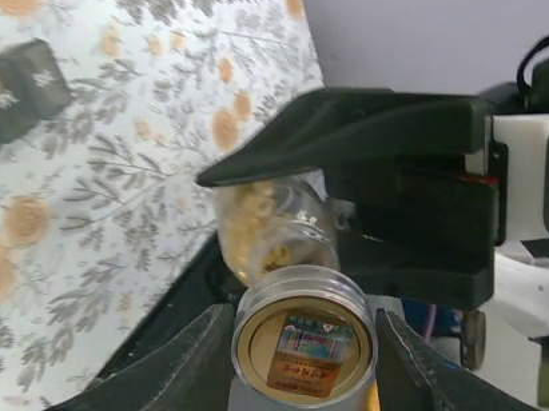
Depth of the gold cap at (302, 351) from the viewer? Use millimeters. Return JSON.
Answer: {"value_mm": 137}
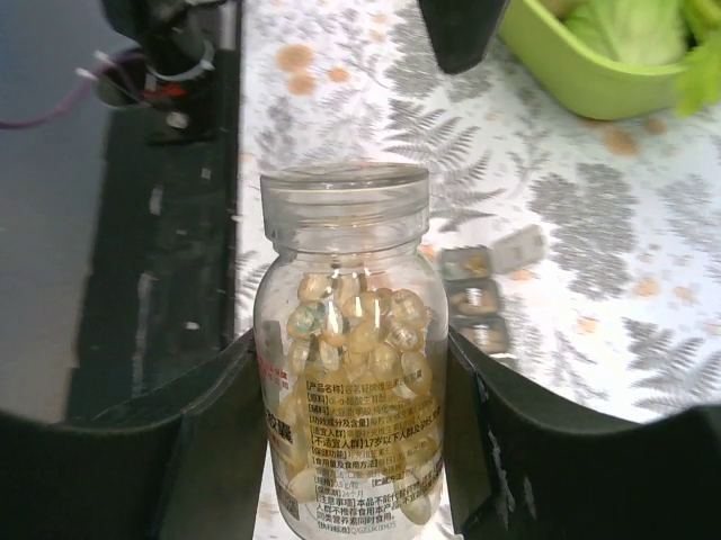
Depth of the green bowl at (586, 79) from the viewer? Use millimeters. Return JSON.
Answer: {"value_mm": 355}
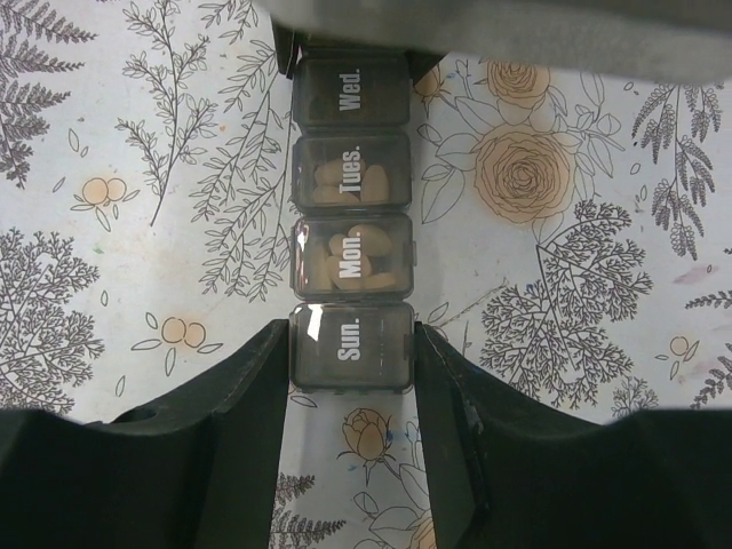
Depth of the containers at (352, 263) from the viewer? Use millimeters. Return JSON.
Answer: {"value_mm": 143}
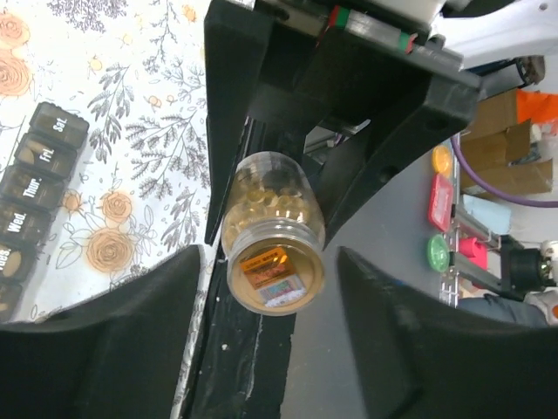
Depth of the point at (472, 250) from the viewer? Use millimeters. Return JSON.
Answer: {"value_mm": 777}
